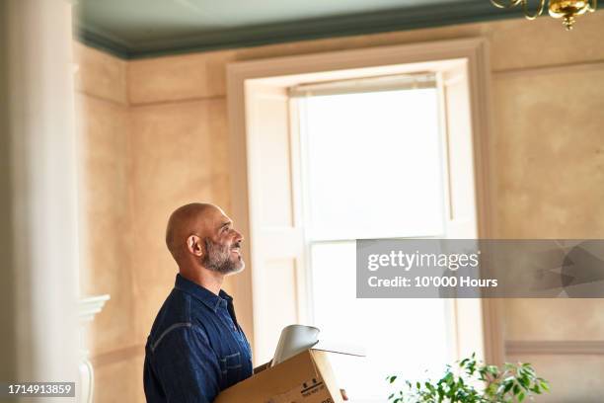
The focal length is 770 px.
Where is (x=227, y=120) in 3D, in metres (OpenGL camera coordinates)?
(-0.49, 0.53, -5.02)

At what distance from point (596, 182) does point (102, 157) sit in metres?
3.05

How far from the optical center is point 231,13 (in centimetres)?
468

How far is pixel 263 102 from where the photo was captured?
5.04m

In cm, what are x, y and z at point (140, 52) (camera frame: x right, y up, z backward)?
(-110, 101, -520)

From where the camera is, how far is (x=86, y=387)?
417 centimetres

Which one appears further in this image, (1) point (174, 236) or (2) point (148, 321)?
(2) point (148, 321)

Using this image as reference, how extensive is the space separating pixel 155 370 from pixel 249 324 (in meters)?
2.64

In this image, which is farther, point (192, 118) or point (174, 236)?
point (192, 118)

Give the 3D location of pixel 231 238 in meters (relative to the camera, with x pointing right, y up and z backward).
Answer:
(-0.23, -0.12, -2.47)

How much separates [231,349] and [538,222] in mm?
2770

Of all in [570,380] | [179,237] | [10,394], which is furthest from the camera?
[570,380]

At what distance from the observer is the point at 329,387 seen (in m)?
2.11

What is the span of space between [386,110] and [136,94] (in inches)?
66.8

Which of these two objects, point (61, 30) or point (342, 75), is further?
point (342, 75)

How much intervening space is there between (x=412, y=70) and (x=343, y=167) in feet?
2.52

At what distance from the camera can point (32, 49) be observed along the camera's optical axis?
1455 mm

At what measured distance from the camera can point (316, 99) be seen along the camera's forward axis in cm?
515

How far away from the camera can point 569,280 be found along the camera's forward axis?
4566 mm

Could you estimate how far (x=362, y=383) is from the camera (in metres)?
4.94

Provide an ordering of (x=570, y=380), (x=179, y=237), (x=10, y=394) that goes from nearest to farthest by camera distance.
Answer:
(x=10, y=394) < (x=179, y=237) < (x=570, y=380)

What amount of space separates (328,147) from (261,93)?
574 mm

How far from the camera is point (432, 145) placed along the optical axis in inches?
195
